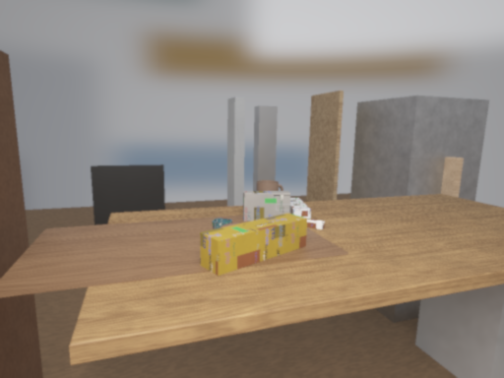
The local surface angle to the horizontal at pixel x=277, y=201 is 90 degrees.
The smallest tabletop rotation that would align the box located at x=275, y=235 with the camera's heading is 48 degrees.
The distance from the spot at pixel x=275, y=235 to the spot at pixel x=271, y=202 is 27.1 cm.
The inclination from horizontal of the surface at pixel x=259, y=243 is 90 degrees.
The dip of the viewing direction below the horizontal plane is 10 degrees.
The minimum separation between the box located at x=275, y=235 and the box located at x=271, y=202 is 16.3 cm.
